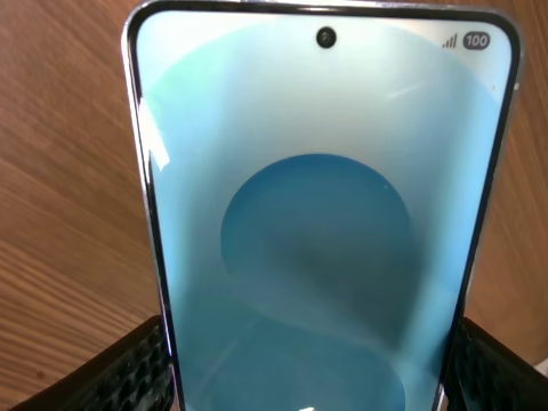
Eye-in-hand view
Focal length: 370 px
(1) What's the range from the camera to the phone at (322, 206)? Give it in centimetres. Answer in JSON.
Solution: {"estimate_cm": 7.5}
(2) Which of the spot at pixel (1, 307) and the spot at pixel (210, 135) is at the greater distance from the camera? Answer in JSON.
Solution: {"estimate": "spot at pixel (1, 307)"}
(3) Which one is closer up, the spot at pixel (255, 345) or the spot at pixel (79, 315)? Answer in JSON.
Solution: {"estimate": "spot at pixel (255, 345)"}
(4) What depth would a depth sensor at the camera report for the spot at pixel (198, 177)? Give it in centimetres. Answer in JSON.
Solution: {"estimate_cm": 7.6}
